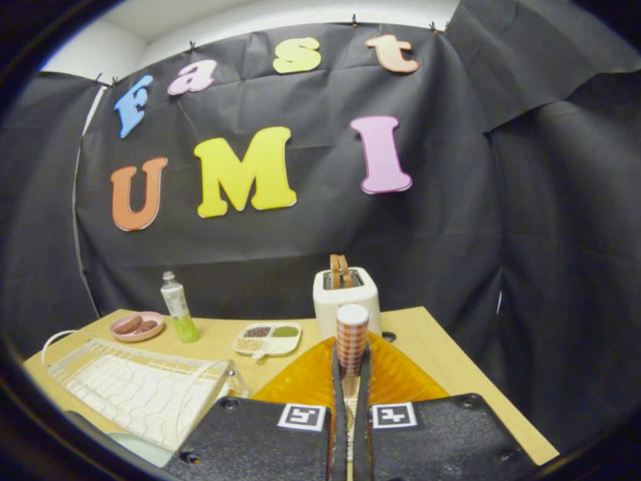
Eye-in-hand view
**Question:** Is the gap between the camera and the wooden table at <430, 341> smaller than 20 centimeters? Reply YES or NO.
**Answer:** NO.

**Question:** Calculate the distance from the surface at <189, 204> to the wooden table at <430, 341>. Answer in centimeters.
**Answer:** 85.1 centimeters.

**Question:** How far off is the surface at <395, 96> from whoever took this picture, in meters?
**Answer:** 0.732 meters.

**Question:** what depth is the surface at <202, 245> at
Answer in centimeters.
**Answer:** 78.1 centimeters.

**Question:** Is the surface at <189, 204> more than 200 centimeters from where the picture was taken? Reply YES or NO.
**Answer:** NO.

